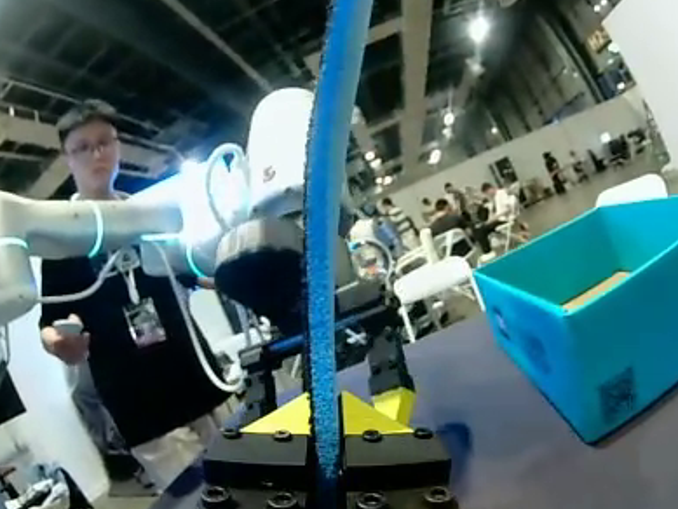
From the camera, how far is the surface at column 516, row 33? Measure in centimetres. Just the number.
612.0
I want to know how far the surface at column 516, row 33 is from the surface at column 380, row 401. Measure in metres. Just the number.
8.490
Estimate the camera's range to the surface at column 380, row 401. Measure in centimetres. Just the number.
20.5
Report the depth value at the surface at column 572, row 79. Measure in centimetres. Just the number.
550.2
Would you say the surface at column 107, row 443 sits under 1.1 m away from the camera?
Nope
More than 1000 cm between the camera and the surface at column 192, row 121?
Nope
